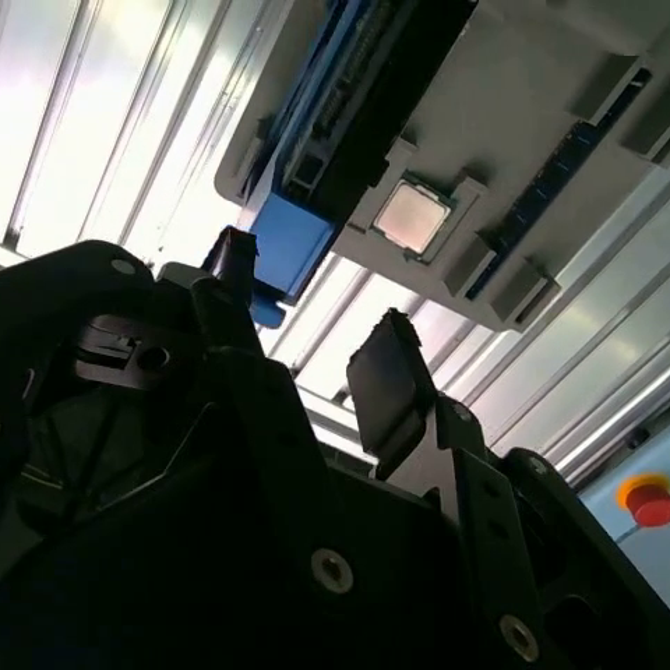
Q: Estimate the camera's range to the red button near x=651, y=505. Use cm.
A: Approximately 37.0cm.
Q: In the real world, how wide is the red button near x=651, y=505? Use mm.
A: Approximately 26mm.
